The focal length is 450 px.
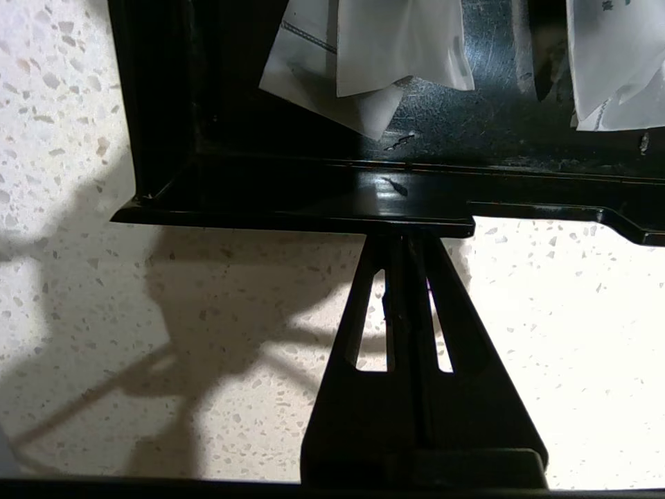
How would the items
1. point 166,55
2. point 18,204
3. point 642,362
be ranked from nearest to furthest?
point 166,55
point 18,204
point 642,362

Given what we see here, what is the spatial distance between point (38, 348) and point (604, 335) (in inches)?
9.64

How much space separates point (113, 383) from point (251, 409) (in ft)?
0.199

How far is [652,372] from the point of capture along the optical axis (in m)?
0.206

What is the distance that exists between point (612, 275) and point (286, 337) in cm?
14.1

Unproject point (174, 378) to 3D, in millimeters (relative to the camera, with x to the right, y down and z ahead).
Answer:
(-69, 56, 201)

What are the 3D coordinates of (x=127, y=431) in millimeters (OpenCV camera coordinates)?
(-96, 85, 215)

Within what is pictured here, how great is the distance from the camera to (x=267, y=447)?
223mm

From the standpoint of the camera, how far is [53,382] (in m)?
0.201

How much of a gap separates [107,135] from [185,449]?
15.1 centimetres

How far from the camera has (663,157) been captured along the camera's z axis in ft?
0.492

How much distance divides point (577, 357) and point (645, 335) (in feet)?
0.106

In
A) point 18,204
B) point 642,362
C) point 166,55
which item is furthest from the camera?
point 642,362

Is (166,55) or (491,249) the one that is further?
(491,249)

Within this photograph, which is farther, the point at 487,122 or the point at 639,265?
the point at 639,265

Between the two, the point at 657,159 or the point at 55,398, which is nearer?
the point at 657,159

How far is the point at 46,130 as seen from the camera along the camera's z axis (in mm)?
152

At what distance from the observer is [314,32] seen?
133 mm

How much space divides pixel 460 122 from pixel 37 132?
5.44 inches

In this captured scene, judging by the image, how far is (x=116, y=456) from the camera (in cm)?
22.3

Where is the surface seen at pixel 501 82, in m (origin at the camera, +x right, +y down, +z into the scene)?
(0.055, -0.054, 0.142)

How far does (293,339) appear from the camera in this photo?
0.632 feet

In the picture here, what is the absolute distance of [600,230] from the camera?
17.1 centimetres
